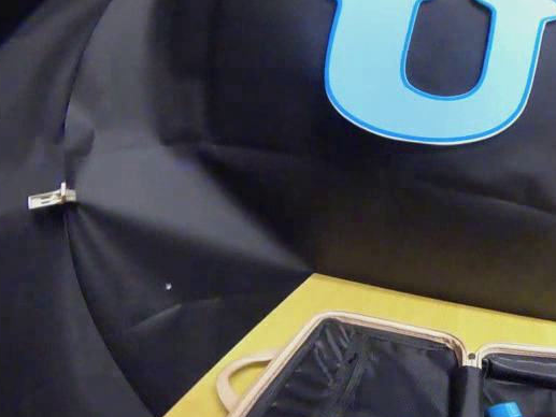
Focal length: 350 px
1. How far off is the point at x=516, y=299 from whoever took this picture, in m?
0.462
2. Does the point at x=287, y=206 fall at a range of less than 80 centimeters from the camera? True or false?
true
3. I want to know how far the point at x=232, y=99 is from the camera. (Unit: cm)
57.3
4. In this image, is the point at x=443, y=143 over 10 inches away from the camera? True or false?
true
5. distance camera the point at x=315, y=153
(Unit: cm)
53.9
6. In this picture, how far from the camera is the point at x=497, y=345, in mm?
359
